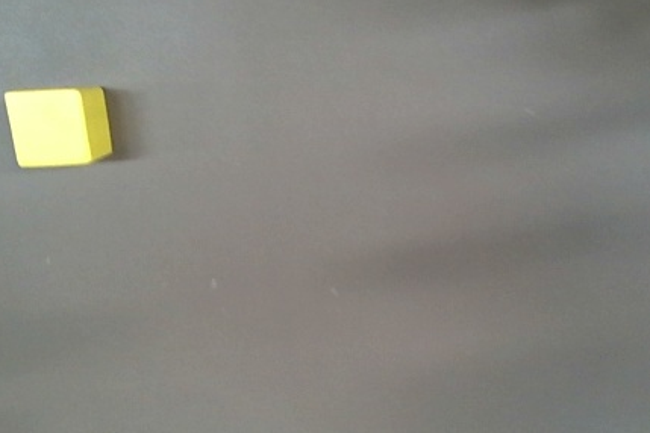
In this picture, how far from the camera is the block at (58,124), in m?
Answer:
Approximately 0.383m.
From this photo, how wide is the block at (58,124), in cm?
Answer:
Something like 6.2cm.
